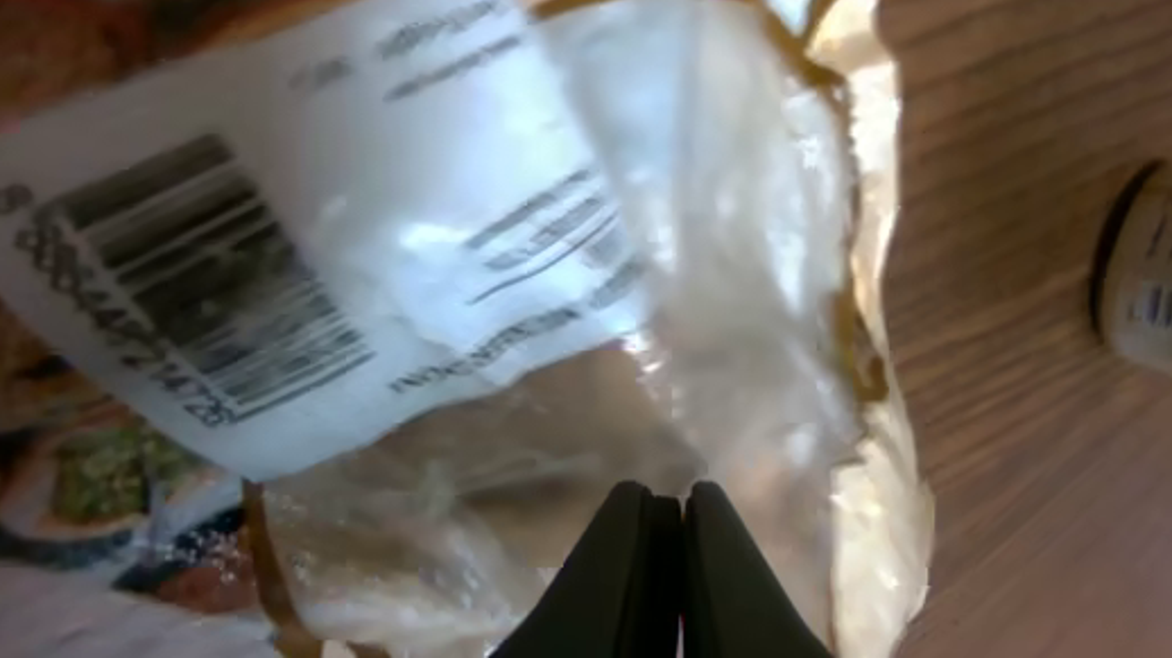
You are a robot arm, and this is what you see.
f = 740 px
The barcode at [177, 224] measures 0.7 in across.
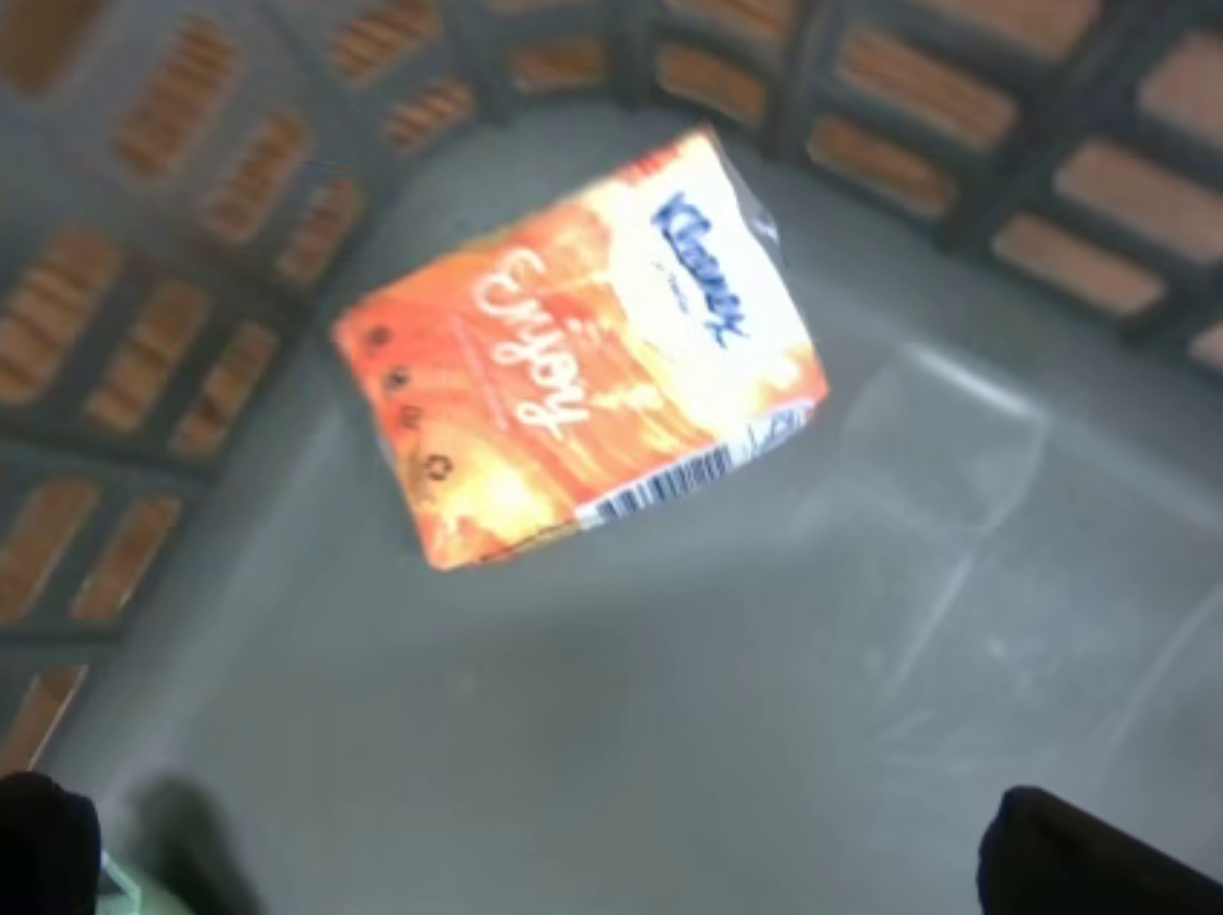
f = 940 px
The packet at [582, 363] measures 3.0 in across.
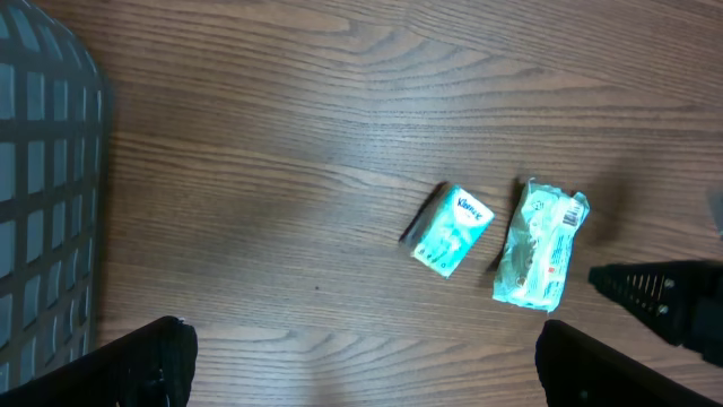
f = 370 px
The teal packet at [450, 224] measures 2.9 in across.
